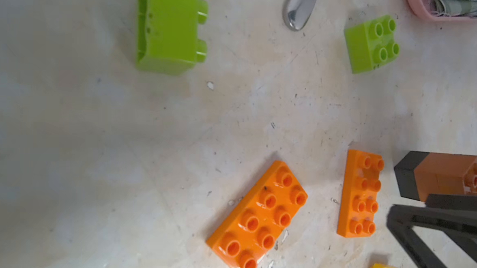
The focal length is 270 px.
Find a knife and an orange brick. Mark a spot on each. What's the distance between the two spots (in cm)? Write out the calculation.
Knife: at (300, 2), depth: about 17.6 cm
Orange brick: at (241, 241), depth: about 15.5 cm
Gap in the image plane: about 14.2 cm
Depth gap = 17.6 - 15.5 = 2.1 cm
Distance = sqrt(gap in the image plane^2 + depth gap^2) = sqrt(14.2^2 + 2.1^2) = 14.4 cm
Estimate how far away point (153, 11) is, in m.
0.104
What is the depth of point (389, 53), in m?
0.200
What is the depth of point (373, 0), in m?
0.219
